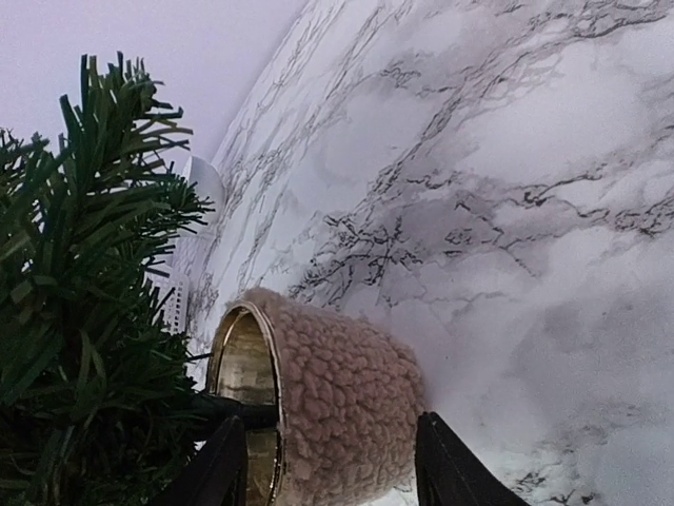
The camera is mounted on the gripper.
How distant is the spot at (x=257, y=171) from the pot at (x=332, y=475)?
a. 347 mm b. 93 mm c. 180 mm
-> a
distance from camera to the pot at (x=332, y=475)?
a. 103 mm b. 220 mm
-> a
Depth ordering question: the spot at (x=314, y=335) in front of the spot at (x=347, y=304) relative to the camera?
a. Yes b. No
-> a
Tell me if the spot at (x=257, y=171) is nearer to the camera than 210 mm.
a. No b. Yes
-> a
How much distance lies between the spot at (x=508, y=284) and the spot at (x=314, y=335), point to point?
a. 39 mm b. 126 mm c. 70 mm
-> c
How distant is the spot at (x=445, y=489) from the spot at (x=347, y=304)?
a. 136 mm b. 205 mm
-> a
